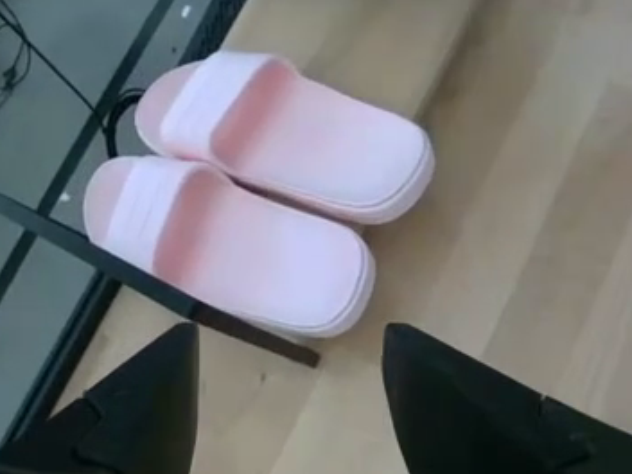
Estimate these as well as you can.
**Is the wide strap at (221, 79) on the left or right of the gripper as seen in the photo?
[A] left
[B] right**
[A]

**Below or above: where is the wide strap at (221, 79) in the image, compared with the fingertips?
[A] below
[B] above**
[B]

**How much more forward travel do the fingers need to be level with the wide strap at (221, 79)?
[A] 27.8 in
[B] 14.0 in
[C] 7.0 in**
[B]

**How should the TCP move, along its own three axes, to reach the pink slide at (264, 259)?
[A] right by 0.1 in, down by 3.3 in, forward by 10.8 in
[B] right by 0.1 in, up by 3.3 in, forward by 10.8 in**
[A]

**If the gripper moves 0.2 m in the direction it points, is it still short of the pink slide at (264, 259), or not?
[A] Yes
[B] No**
[A]

